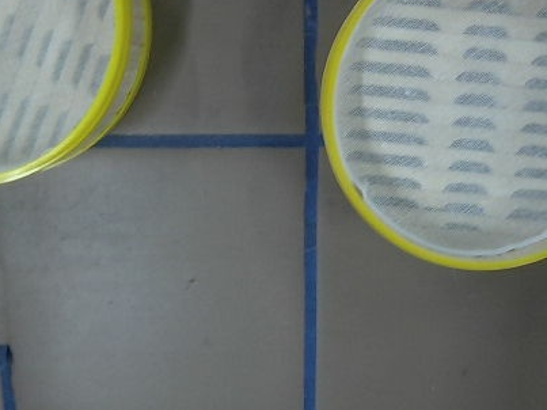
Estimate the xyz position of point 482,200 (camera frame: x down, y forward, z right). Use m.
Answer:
(-0.003, 0.446, 0.151)

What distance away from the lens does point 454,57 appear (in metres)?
0.428

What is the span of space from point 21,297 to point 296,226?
0.739 ft

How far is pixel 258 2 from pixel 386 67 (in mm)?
105

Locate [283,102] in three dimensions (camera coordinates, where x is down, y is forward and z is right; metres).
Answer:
(-0.076, 0.469, 0.007)

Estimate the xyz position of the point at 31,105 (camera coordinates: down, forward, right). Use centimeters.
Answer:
(-6.9, 45.2, -16.7)

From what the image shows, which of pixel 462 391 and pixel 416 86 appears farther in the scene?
pixel 462 391

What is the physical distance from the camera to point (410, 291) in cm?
49.2

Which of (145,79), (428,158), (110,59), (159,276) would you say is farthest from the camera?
(159,276)

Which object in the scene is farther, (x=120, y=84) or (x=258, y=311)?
(x=258, y=311)

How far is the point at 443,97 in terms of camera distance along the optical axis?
43.4cm

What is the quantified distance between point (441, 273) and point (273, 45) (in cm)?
21.7

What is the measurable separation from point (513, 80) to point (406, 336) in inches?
8.39

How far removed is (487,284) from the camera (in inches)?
19.17

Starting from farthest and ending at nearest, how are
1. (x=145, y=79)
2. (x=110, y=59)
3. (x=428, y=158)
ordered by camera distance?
(x=145, y=79)
(x=428, y=158)
(x=110, y=59)

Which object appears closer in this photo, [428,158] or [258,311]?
[428,158]

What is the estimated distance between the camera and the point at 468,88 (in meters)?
0.432

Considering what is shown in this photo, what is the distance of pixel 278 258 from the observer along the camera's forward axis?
494 millimetres

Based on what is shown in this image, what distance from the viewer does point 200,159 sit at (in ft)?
1.582

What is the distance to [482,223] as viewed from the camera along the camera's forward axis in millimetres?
449

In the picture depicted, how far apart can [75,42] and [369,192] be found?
0.228 metres

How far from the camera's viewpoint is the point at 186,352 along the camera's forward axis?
514mm

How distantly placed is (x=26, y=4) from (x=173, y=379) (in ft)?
0.987
